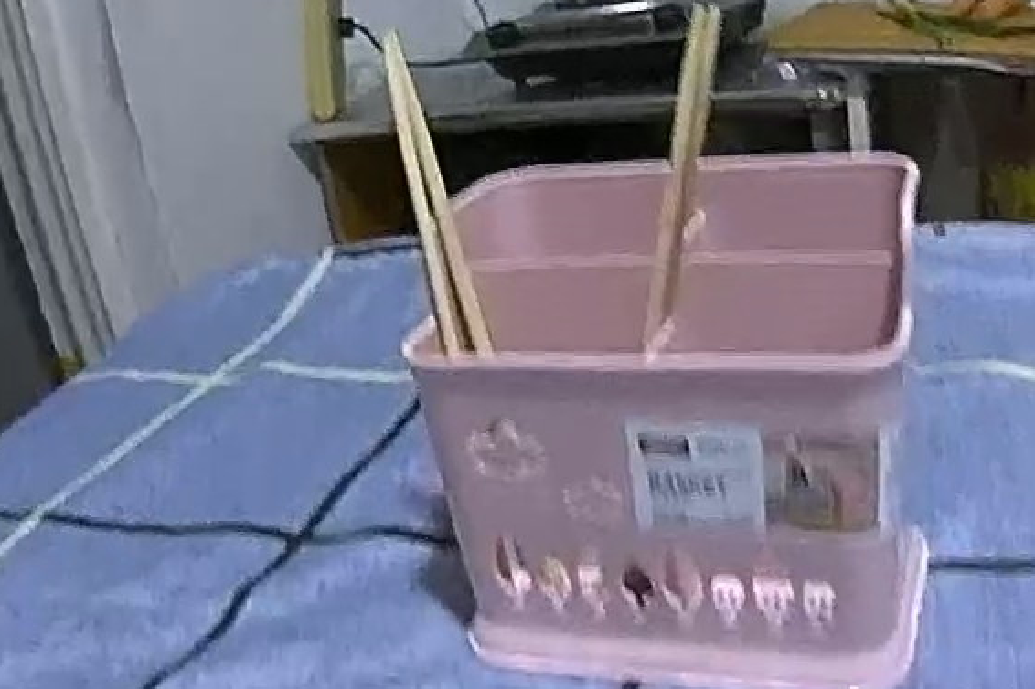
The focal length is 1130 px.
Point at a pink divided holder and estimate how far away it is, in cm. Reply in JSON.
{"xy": [681, 512], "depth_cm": 32.3}
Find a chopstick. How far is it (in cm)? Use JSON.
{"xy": [681, 216], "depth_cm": 31.8}
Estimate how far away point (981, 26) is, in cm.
113.7
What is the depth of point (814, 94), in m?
1.17
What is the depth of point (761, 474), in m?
0.31
